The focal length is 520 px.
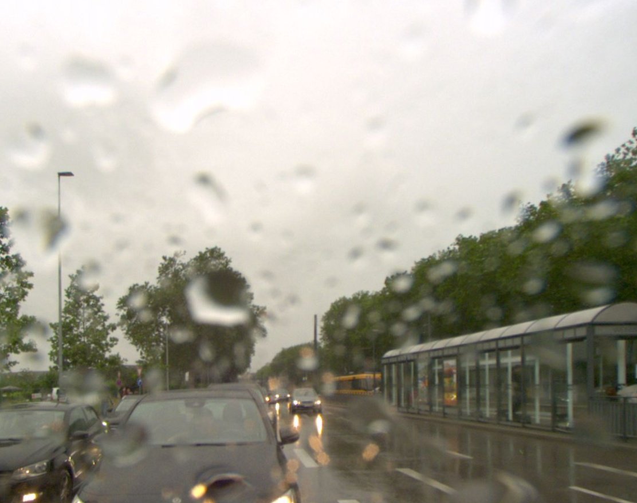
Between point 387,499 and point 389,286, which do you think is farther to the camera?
point 389,286

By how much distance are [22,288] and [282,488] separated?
18.5 meters

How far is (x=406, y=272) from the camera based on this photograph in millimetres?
75394

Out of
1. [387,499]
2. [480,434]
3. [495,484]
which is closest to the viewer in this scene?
[387,499]

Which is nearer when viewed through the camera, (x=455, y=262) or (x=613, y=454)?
(x=613, y=454)

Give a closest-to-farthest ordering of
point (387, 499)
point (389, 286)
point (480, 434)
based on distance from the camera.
point (387, 499), point (480, 434), point (389, 286)

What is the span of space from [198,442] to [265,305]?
2337 inches

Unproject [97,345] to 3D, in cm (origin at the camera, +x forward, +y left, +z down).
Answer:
(2837, 1282, 512)

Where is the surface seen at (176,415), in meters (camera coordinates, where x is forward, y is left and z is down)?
(4.78, 1.40, 1.56)

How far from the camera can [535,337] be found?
15256mm

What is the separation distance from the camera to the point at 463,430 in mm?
17074

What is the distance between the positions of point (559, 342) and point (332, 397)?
29427mm

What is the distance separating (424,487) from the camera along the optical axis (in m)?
7.86

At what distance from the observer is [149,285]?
5824cm

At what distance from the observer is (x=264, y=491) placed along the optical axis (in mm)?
3607

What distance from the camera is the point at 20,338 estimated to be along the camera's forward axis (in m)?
16.6

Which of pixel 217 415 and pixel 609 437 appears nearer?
pixel 217 415

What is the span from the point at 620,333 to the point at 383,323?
195ft

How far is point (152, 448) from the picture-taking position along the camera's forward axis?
5.31 m

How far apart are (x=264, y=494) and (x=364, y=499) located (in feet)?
13.6

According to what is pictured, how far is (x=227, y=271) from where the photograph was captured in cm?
6140

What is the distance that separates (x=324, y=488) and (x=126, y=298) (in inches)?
2145

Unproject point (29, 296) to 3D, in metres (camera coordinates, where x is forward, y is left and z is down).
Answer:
(18.36, 10.85, 1.45)
